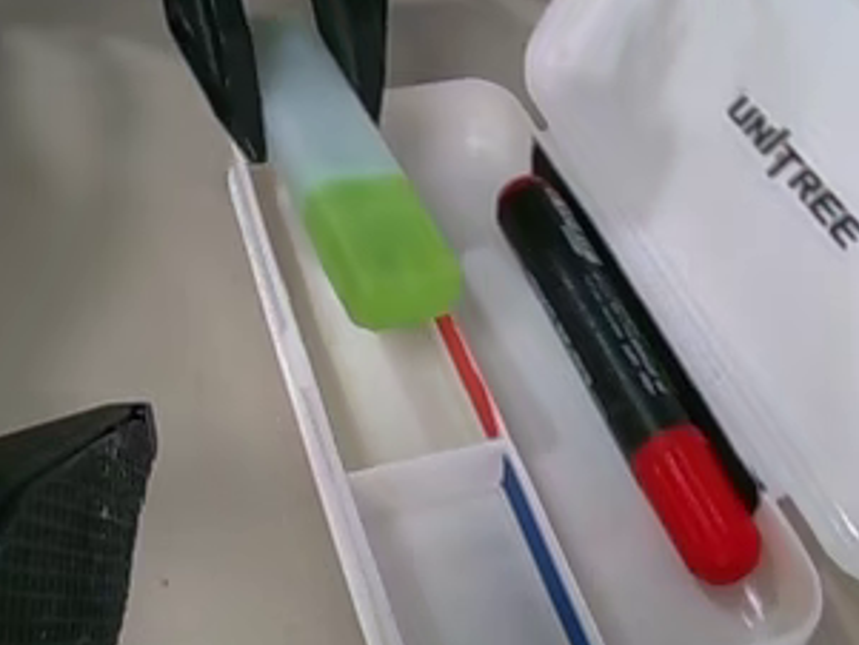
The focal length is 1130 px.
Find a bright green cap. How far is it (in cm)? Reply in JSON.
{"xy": [380, 263], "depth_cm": 26.0}
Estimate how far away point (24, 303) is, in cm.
28.6
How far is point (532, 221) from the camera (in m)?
0.288
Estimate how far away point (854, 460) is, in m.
0.224
